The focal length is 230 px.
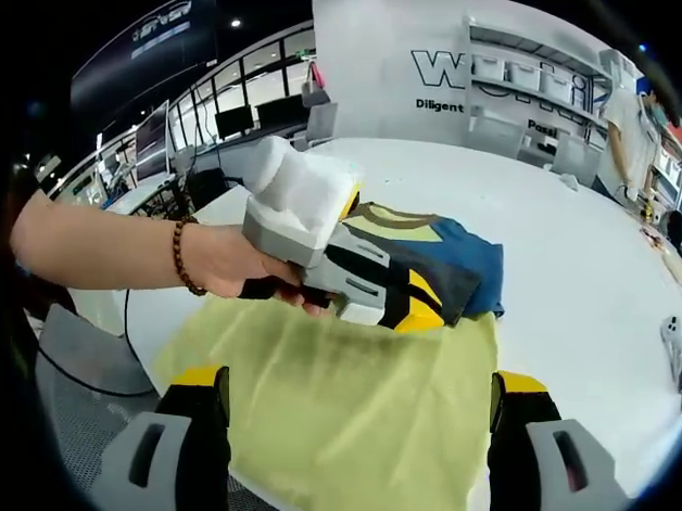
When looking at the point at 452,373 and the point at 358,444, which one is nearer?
the point at 358,444

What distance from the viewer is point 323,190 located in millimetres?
128

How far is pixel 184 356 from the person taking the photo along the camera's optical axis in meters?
0.210

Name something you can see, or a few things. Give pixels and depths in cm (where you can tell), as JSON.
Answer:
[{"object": "yellow-green rectangular cloth template", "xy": [342, 398], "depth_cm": 16.8}, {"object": "round white table", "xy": [581, 279]}]

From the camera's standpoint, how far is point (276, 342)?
0.726 feet

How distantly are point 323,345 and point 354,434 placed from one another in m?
0.094

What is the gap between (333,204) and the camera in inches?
5.19

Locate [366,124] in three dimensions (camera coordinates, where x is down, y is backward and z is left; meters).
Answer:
(-1.604, -2.453, -0.286)

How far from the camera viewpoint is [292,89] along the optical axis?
9.749ft

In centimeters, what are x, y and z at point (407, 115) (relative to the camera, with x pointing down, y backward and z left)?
(-162.9, -220.8, -73.7)

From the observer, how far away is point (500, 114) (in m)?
1.680

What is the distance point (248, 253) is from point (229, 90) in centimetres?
514.4

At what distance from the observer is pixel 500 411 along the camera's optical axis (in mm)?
58

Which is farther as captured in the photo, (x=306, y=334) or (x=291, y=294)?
(x=306, y=334)

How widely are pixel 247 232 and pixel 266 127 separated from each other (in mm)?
3354

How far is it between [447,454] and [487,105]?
2.812 m

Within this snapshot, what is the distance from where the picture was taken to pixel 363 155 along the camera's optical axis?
0.749 metres

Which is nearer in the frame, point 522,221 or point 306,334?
point 306,334
